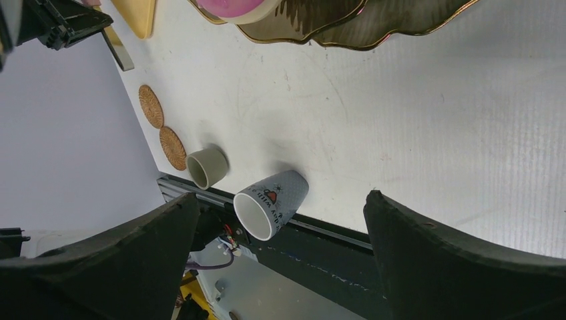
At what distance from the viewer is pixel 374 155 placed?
1.003ft

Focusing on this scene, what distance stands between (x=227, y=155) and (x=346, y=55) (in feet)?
0.96

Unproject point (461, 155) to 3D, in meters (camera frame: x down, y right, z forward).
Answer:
(-0.006, 0.153, 0.246)

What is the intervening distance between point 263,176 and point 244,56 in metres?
0.18

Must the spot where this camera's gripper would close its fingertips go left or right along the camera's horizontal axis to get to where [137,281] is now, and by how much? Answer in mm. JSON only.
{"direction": "left", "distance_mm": 43}

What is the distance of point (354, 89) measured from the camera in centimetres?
28.9

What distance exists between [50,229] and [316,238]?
657 mm

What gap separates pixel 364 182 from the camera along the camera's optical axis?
12.96 inches

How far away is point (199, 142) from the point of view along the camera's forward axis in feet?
1.83

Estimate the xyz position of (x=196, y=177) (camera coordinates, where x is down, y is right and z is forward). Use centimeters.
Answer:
(2.7, -15.7, 51.9)

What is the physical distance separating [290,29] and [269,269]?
0.52m

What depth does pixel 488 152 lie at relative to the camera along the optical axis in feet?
0.76

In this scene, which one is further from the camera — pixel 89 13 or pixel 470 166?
pixel 89 13

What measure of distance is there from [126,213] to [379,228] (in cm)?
84.3

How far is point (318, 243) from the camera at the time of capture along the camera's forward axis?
439 mm

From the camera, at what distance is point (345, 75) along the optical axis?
0.29 m

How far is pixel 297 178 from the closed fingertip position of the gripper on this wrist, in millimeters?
240

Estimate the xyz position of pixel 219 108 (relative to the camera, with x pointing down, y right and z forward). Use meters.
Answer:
(-0.088, -0.104, 0.465)

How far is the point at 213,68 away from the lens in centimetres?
43.3

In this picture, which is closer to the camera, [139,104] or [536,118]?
[536,118]

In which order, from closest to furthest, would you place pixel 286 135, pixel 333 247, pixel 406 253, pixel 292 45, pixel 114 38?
pixel 406 253 → pixel 292 45 → pixel 286 135 → pixel 333 247 → pixel 114 38

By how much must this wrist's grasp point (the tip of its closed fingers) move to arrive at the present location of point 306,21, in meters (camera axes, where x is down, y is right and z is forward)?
(-0.092, 0.013, 0.001)

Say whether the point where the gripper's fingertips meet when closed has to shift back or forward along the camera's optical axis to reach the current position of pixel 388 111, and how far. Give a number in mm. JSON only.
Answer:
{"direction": "forward", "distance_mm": 125}

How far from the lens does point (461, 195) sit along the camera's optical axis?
260 mm

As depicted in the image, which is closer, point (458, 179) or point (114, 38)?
point (458, 179)

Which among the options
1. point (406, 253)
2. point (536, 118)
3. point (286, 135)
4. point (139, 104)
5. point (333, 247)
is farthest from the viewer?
point (139, 104)

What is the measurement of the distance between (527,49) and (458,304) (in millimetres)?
204
